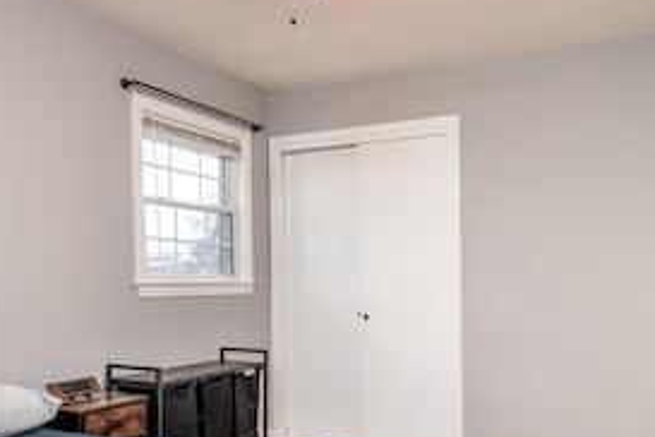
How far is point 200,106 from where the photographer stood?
3988mm

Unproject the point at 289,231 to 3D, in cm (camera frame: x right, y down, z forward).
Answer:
(-28, 12, 461)

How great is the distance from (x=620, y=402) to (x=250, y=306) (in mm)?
2416

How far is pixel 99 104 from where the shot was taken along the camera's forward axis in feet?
10.9

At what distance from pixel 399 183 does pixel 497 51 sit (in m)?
1.01

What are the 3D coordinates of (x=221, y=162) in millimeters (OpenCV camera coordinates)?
(-719, -357, 4331)

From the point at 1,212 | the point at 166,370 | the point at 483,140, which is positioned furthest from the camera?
the point at 483,140

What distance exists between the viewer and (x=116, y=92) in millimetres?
3425

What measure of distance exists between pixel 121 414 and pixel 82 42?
1.85 m

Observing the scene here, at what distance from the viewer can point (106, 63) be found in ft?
11.1

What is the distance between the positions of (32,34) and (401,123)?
2250 millimetres

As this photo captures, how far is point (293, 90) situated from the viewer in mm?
4634

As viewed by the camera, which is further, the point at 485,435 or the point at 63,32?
the point at 485,435

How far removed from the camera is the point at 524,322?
12.4 feet

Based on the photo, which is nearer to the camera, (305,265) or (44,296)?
(44,296)

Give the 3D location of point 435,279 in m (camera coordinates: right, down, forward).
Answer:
(0.71, 0.42, 4.08)

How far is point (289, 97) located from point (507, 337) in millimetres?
2285

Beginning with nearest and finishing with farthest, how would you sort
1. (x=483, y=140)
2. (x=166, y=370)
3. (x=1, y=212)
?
(x=1, y=212) < (x=166, y=370) < (x=483, y=140)

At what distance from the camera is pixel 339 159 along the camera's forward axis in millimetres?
4507

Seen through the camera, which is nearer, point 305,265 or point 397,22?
point 397,22

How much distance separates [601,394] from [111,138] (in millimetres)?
3080

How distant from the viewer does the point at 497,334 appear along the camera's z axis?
384 centimetres

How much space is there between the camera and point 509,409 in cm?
374
